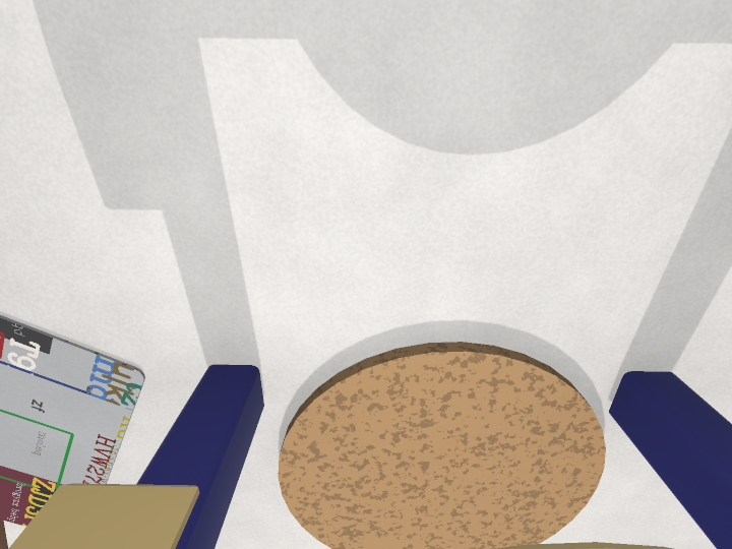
Query: sideways and vertical correction to aim the gripper at the card located at (57,416)?
1) right 10.6 centimeters; down 1.0 centimeters
2) left 10.6 centimeters; down 1.0 centimeters
Result: 2
Query: Estimate the left/right move needed to align the gripper with the coaster located at (441,451). (Unit: centimetres)
Result: right 0.2 centimeters
Query: How far is the coaster located at (441,451) displaced vertically from the end effector's aim, in the end effector frame?
1) up 2.0 centimeters
2) down 2.0 centimeters
Result: 2
